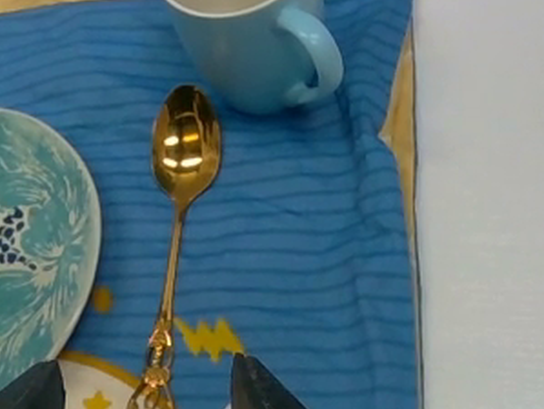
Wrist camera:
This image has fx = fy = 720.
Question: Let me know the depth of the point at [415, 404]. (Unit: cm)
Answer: 33.3 centimetres.

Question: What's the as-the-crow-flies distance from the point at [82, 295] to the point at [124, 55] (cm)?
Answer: 16.6 centimetres.

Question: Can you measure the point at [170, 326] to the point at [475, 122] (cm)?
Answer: 19.9 centimetres.

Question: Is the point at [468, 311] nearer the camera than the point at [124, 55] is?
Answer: Yes.

